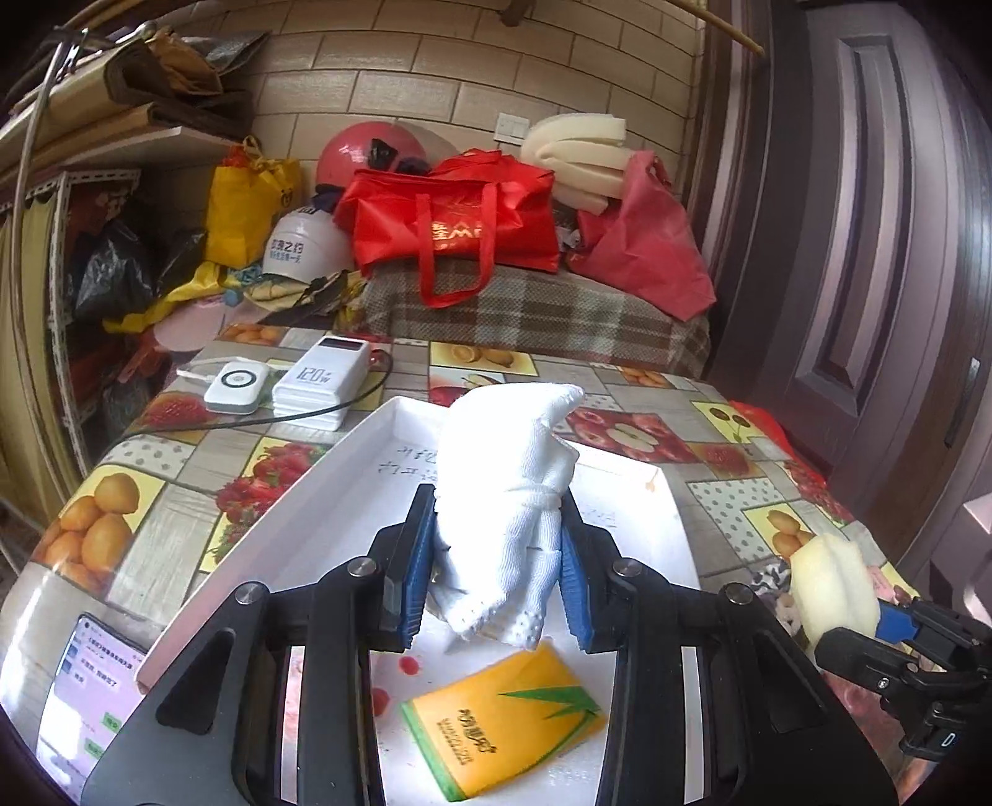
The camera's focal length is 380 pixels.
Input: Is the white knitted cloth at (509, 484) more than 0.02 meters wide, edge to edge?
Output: yes
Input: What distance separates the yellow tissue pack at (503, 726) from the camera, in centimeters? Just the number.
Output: 10.7
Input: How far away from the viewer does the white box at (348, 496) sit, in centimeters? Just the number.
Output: 25.8
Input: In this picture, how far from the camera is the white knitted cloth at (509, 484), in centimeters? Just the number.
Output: 9.5
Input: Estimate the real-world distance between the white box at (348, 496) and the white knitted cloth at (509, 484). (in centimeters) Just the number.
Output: 20.2
